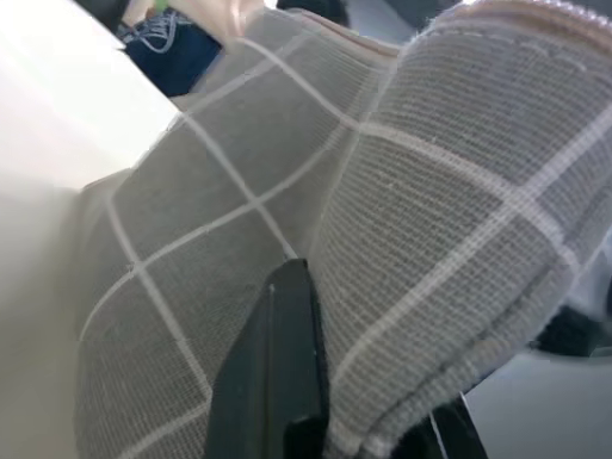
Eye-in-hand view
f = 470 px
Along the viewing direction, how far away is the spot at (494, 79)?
7.3cm

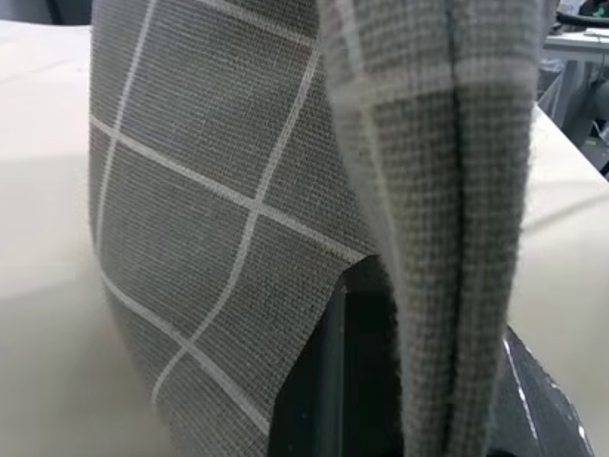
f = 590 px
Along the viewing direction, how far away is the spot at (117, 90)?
13.8cm

